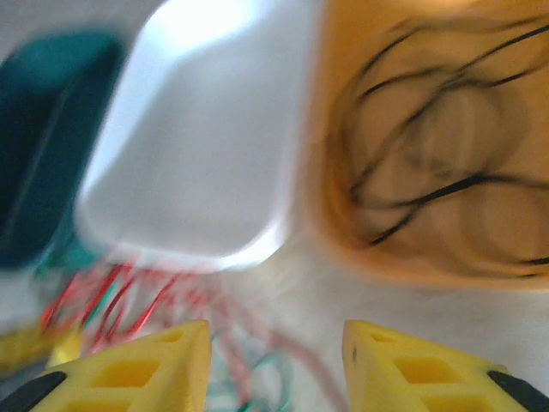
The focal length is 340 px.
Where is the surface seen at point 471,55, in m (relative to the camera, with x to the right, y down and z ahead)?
(0.158, -0.124, 0.267)

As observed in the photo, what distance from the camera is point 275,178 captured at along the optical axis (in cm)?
28.0

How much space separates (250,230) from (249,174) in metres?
0.05

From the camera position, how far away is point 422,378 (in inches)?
2.89

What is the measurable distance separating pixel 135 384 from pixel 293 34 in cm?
31.8

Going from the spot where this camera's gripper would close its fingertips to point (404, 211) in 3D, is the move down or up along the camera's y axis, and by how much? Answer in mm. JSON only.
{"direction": "up", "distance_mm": 34}

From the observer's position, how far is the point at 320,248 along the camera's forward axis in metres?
0.25

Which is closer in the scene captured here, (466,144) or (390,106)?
(466,144)

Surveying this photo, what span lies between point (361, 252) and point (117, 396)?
19.8 cm

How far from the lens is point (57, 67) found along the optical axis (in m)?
0.37

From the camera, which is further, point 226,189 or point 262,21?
point 262,21

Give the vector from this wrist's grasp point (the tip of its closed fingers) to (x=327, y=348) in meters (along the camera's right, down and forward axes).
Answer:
(0.035, 0.059, 0.136)

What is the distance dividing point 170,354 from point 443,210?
21.7 cm

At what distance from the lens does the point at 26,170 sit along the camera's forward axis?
36.3cm

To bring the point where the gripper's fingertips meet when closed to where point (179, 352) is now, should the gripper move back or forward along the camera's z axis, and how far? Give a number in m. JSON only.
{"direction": "back", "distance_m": 0.022}

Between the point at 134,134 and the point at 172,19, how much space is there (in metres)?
0.12

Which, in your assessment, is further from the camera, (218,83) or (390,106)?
(218,83)

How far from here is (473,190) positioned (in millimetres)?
233

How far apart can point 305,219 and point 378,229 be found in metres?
0.06

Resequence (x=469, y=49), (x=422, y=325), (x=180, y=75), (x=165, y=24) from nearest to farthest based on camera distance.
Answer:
(x=422, y=325) < (x=469, y=49) < (x=165, y=24) < (x=180, y=75)

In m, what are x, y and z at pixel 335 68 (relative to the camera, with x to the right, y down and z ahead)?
(0.046, -0.106, 0.252)

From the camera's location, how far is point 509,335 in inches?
7.99

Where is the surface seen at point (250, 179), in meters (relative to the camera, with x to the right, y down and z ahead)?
(-0.020, -0.025, 0.287)

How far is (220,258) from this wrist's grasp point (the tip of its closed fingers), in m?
0.11

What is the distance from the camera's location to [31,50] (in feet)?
1.14

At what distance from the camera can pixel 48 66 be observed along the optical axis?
0.36m

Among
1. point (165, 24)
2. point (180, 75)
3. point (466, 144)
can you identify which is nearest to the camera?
point (466, 144)
